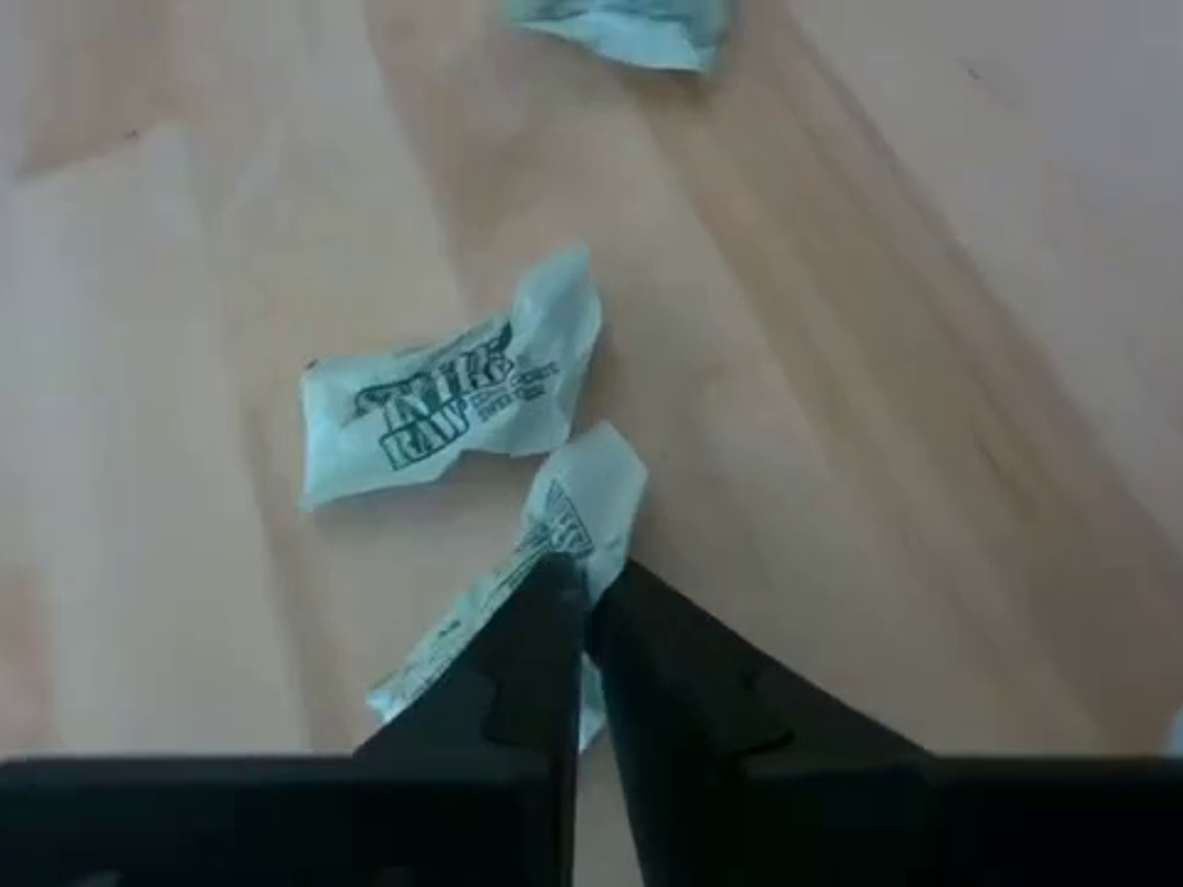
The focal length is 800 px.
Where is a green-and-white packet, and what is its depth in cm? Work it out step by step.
Position in the image: (420, 405)
Opposite edges: (306, 463), (598, 332)
Span in pixels = √((598 − 306)² + (463 − 332)²) = 320 px
Physical span ≈ 5.2 cm
Distance = focal length × physical span / span in pixels = 800 × 5.2 / 320 = 13.0 cm
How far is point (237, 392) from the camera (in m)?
0.15
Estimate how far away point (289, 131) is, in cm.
16.5
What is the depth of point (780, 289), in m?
0.13
